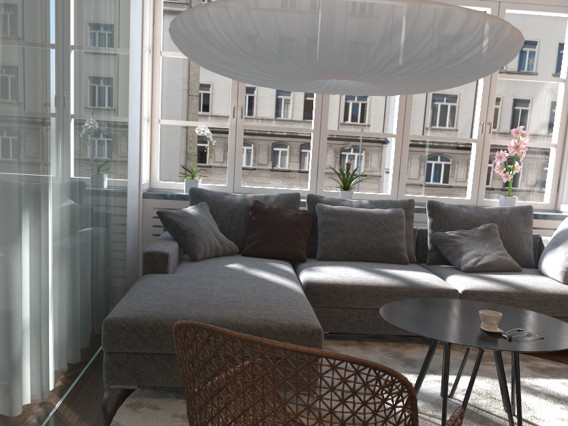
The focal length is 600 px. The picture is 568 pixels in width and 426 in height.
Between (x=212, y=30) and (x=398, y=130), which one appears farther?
(x=398, y=130)

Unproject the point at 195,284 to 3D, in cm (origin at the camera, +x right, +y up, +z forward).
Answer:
(-47, -38, 318)

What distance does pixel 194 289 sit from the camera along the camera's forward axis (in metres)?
3.04

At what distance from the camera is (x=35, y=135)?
222cm

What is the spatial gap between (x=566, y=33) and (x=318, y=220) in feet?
105

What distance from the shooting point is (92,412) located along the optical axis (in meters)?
2.52

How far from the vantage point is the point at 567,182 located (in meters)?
16.8

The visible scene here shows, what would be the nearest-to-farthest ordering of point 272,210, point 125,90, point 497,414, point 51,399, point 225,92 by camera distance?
1. point 51,399
2. point 497,414
3. point 125,90
4. point 272,210
5. point 225,92

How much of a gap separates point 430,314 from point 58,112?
1.81m

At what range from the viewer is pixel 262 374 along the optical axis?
1362mm

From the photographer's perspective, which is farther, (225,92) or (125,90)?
(225,92)

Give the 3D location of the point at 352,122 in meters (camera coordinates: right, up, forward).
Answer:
(6.49, 8.50, 58.18)

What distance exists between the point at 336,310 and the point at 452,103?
172 feet

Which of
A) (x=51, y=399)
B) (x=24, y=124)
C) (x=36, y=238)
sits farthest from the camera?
(x=51, y=399)

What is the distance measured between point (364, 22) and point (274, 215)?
2405 mm

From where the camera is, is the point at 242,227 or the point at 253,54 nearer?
the point at 253,54

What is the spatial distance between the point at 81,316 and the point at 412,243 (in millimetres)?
2505

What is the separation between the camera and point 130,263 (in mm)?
4231

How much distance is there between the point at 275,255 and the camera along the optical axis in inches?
163

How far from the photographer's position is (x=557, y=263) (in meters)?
3.99

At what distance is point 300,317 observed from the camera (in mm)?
2706

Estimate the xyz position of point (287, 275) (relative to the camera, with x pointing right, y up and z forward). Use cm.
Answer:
(2, -38, 364)

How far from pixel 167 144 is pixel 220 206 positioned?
58.6 metres
